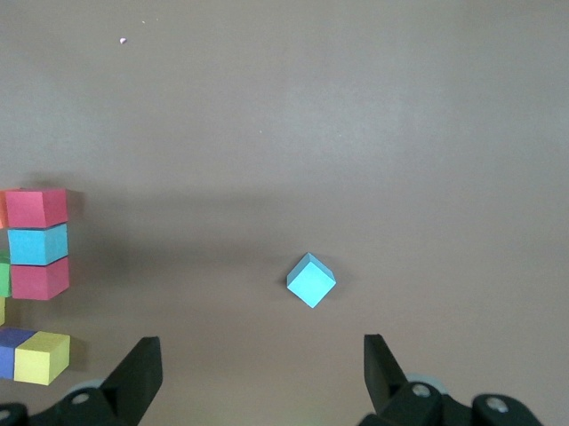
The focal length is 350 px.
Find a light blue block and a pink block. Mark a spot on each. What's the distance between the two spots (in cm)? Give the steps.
Light blue block: at (311, 280), depth ~ 57.5 cm
Pink block: at (36, 283), depth ~ 57.2 cm
Offset across the image ~ 46.1 cm
Depth offset = 57.5 - 57.2 = 0.3 cm
Total distance = sqrt(offset across the image**2 + depth offset**2) = sqrt(46.1**2 + 0.3**2) = 46.1 cm
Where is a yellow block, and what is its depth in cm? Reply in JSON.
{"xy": [42, 357], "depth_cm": 59.9}
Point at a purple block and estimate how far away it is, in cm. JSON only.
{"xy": [16, 335], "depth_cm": 63.1}
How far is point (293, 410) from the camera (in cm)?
67.9
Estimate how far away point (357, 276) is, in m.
0.634
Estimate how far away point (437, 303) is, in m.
0.642
